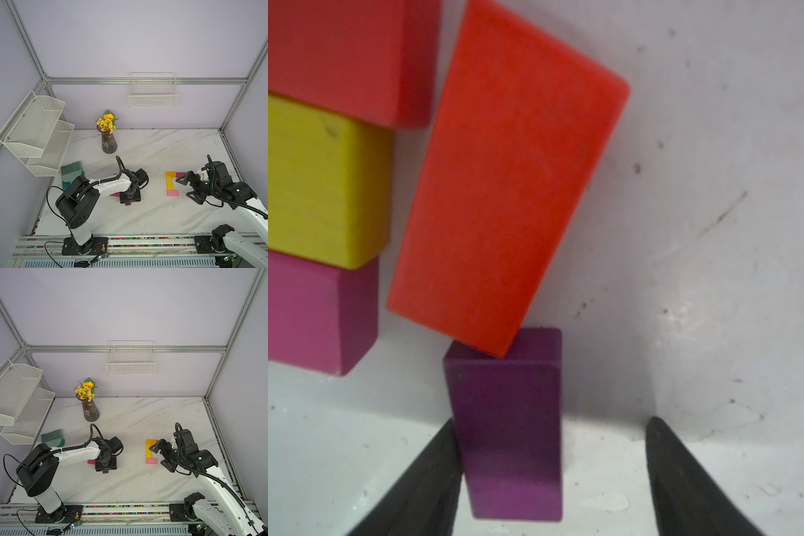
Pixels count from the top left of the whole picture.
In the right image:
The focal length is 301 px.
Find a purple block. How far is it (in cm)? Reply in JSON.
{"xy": [508, 427], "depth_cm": 8.0}
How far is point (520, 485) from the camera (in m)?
0.089
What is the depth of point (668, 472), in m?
0.077
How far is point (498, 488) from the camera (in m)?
0.090
